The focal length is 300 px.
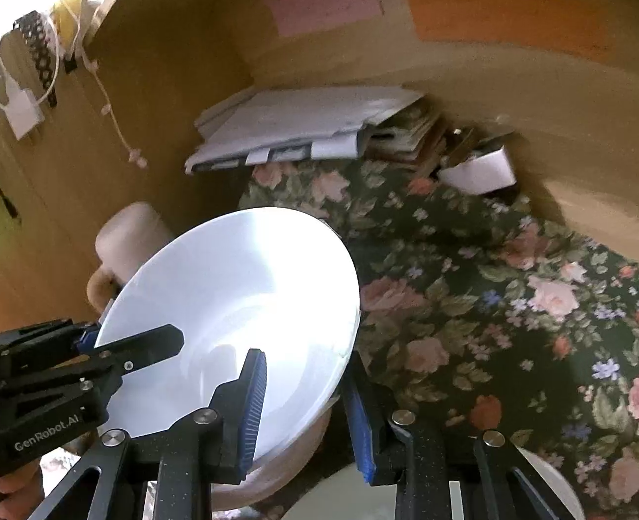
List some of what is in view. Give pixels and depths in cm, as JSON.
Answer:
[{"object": "white box", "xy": [480, 170], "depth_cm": 24.1}]

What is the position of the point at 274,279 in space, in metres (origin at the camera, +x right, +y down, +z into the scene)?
(-0.024, 0.010, 0.164)

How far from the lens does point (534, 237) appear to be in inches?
9.38

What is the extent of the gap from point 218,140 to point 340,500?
0.35 m

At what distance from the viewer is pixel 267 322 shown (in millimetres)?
156

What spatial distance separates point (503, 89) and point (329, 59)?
0.21 m

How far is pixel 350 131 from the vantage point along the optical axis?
0.23 meters

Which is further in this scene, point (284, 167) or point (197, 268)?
point (284, 167)

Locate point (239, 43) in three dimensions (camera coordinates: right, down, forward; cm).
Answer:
(-11.2, -32.6, 35.9)

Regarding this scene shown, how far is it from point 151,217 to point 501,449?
1.065 ft

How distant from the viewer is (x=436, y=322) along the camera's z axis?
0.24m

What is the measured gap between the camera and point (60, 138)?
21.8 cm

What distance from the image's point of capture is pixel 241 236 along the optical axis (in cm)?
17.0

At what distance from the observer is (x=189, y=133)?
1.139 ft

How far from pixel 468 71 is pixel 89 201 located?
1.405 ft

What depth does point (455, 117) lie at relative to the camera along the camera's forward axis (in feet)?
0.94

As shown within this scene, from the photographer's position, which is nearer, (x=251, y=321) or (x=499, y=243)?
(x=251, y=321)

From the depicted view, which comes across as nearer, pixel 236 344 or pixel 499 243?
pixel 236 344
